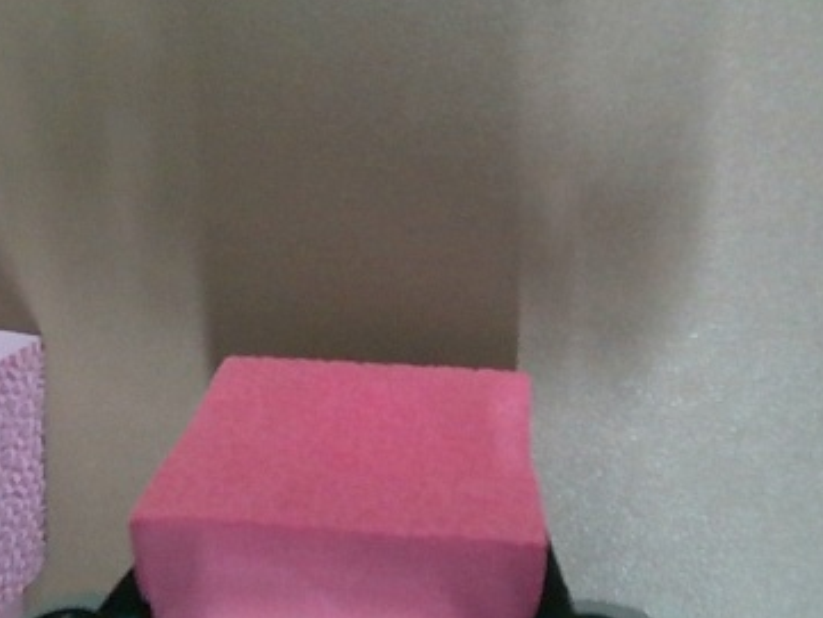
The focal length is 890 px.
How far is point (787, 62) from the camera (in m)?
0.163
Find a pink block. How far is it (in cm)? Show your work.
Location: (343, 537)
Edges: (137, 572), (543, 572)
Apparent size = 543 - 137 = 406 px
Physical size: about 5.7 cm
Depth = focal length * physical size / apparent size = 890 * 5.7 / 406 = 12.5 cm
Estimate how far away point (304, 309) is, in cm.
18.8
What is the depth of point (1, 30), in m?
0.185
